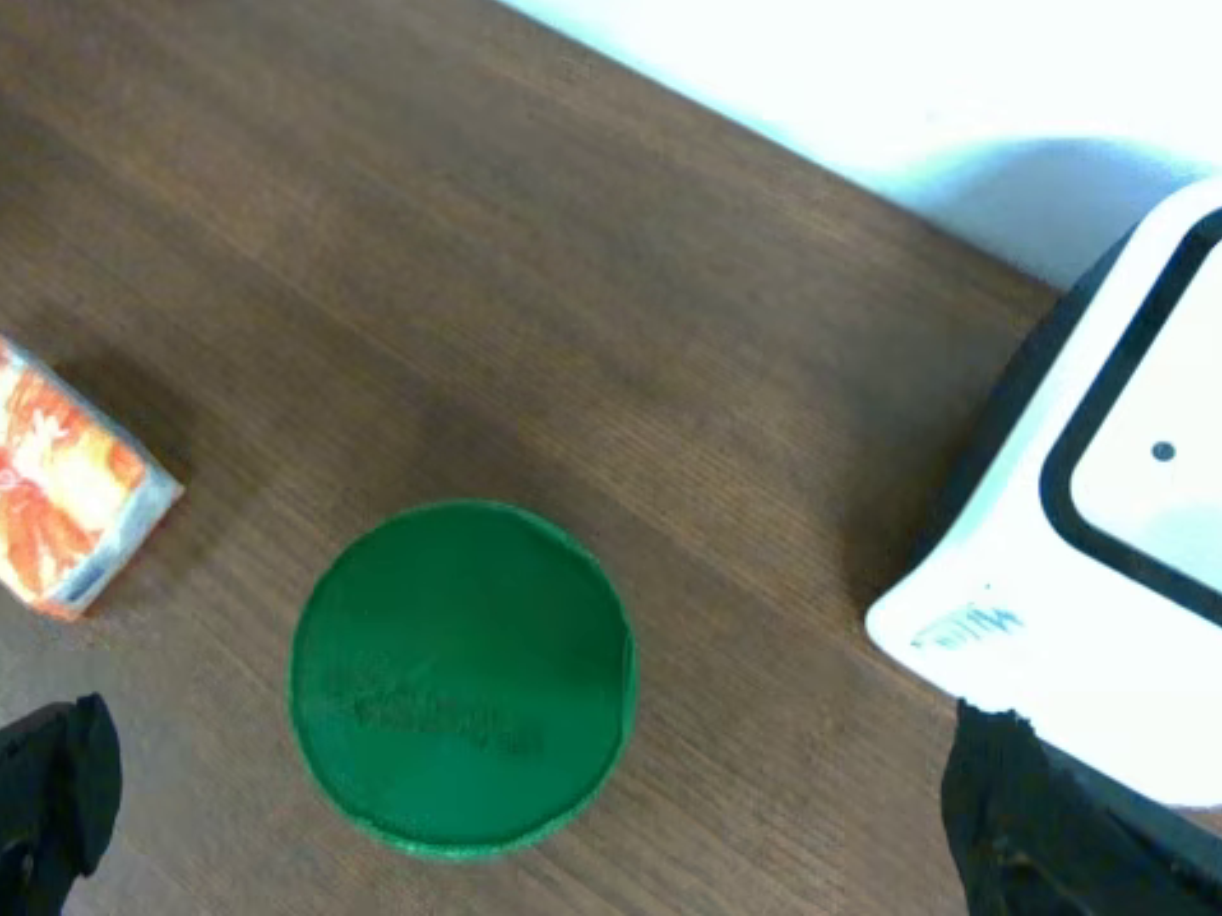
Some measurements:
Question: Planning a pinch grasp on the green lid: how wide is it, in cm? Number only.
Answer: 6.4

